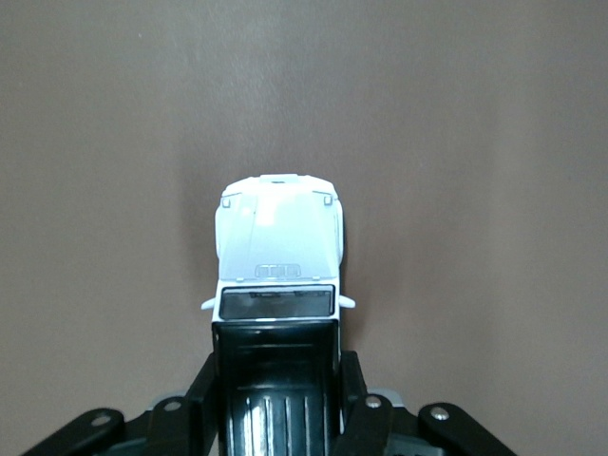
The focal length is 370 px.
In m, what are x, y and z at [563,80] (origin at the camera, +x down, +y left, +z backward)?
(-0.069, -0.116, -0.165)

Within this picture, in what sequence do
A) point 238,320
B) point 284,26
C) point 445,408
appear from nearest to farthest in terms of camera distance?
point 445,408 < point 238,320 < point 284,26

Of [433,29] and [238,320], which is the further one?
[433,29]

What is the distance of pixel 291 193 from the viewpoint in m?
0.144

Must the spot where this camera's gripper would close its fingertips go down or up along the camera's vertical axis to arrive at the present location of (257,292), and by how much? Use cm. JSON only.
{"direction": "up", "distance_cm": 4.0}

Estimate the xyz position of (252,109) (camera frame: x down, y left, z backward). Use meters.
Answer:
(-0.055, 0.025, -0.166)

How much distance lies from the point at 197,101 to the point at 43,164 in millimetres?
77

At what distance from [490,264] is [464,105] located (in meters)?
0.074

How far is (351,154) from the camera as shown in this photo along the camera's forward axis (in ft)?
0.551

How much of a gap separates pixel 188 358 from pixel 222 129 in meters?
0.109

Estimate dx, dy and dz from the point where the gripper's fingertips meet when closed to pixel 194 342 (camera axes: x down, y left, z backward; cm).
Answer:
(-1.0, 4.3, -1.1)

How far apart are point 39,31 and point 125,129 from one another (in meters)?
0.057

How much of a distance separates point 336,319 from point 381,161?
7.8 centimetres

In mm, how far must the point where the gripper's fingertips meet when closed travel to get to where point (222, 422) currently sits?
42

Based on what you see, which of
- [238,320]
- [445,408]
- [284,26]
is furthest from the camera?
[284,26]

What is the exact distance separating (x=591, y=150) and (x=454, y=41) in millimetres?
81

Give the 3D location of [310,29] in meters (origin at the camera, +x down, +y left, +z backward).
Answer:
(-0.090, -0.001, -0.164)

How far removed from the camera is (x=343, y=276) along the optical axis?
0.173 metres

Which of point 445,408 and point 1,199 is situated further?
point 1,199

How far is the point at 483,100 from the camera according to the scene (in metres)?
0.166

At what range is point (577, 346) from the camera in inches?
6.90

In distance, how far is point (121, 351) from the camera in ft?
0.577

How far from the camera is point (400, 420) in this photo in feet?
0.371

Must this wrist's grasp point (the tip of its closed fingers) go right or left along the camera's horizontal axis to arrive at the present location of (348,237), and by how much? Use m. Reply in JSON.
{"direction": "right", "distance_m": 0.029}

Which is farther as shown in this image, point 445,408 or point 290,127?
point 290,127

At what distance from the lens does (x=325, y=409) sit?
12.8cm

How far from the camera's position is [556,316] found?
0.174 meters
